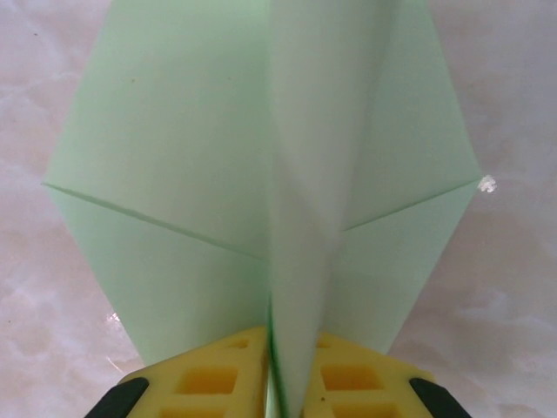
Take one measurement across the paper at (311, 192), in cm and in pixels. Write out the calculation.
Real size ≈ 10.1 cm
Endpoints: (74, 102), (445, 243)
Size in pixels = √((445 - 74)² + (243 - 102)²) = 397 px
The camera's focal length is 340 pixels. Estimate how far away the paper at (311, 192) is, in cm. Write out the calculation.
Depth = focal length × real size / size in pixels = 340 × 10.1 / 397 = 8.6 cm
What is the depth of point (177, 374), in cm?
6.5
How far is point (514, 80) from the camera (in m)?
0.076
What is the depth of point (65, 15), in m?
0.081
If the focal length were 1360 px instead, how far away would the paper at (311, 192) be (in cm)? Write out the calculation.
Depth = focal length × real size / size in pixels = 1360 × 10.1 / 397 = 34.6 cm
